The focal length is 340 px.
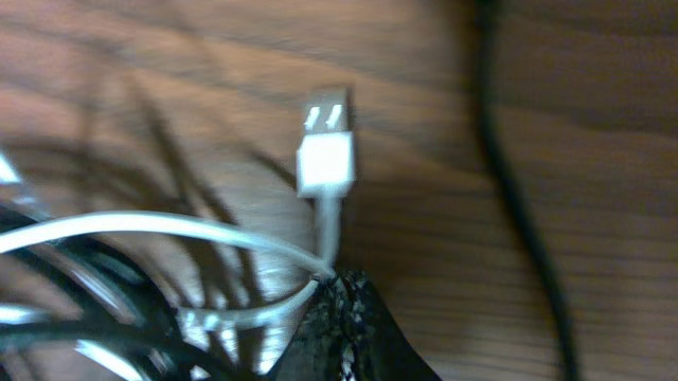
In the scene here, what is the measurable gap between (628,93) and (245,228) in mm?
113

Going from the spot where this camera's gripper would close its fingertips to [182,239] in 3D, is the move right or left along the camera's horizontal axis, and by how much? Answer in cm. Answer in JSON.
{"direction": "left", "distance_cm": 4.5}

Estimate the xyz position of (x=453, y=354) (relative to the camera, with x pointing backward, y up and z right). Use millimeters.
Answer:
(-97, -47, 34)

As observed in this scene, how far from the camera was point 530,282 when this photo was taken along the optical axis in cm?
9.5

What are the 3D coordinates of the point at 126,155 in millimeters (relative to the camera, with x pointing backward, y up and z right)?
(-102, 10, -63)

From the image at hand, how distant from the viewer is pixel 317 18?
0.098m

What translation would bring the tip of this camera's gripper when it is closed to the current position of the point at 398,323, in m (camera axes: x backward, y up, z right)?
(-0.003, -0.004, 0.018)

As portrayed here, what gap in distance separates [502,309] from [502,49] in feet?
0.239

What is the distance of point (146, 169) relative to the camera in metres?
0.102

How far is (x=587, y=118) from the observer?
0.308 feet

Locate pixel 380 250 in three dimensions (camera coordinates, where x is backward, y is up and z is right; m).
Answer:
(-0.098, -0.017, 0.013)

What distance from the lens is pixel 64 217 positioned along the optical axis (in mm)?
104

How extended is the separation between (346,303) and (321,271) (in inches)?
0.61

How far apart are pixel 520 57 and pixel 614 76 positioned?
0.085 ft

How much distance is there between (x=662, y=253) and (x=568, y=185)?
0.031 m

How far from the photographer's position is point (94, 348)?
0.334 ft

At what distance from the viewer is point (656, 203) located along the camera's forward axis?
9.3cm

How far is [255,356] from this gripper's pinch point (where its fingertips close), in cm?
2.8

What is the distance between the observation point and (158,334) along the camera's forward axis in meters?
0.100

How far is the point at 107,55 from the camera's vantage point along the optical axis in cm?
10.2

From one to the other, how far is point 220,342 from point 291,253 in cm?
3.5
